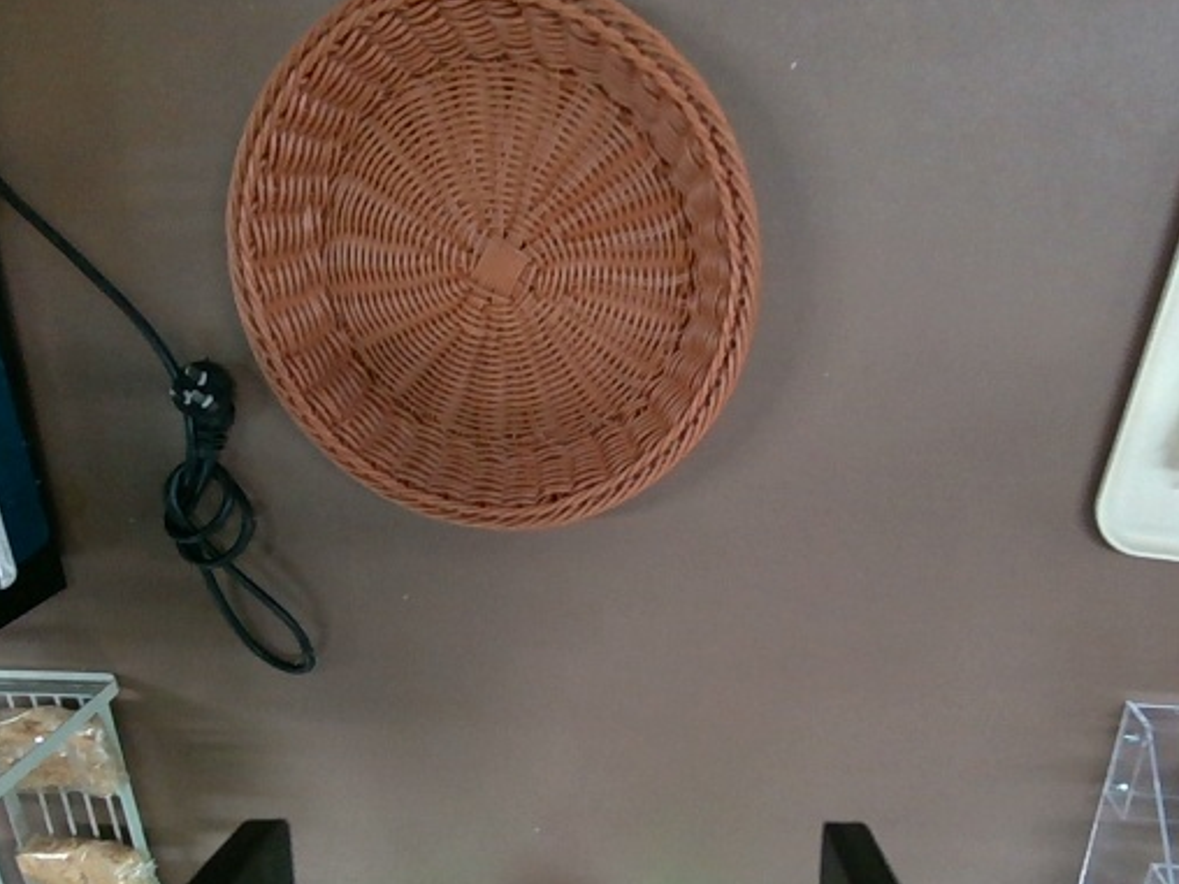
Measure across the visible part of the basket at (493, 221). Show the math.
Real span ≈ 28.8 cm
Opposite edges: (230, 254), (757, 254)
Span in the image = 757 - 230 = 527 px
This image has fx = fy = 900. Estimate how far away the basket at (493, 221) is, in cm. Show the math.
Distance from the camera = focal length · real span / span in the image = 900 · 28.8 / 527 = 49.2 cm
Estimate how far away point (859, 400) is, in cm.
54.4
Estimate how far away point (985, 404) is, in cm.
53.9
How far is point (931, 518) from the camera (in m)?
0.57
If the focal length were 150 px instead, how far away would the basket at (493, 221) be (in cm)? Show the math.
Distance from the camera = focal length · real span / span in the image = 150 · 28.8 / 527 = 8.2 cm
